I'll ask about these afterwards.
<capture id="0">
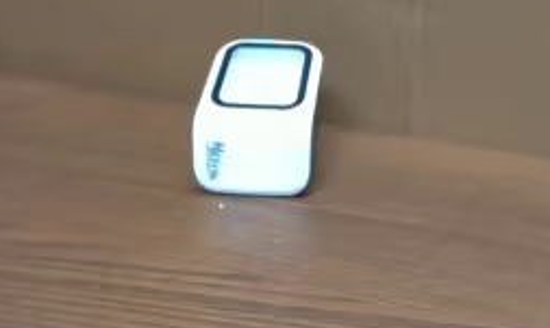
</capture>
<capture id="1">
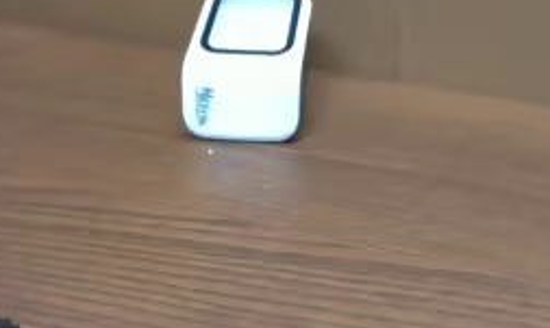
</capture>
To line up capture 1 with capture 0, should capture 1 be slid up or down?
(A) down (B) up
A
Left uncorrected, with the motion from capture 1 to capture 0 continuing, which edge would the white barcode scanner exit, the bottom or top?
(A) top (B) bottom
B
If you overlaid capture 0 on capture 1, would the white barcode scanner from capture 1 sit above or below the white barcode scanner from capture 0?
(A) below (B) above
B
